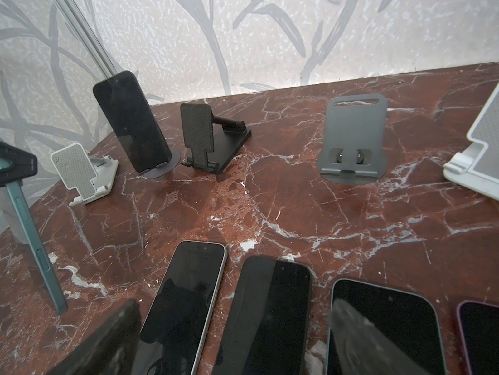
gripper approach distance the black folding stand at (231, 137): 13 inches
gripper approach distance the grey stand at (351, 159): 7 inches
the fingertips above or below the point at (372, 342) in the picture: above
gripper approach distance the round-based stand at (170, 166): 13 inches
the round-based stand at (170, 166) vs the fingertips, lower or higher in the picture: higher
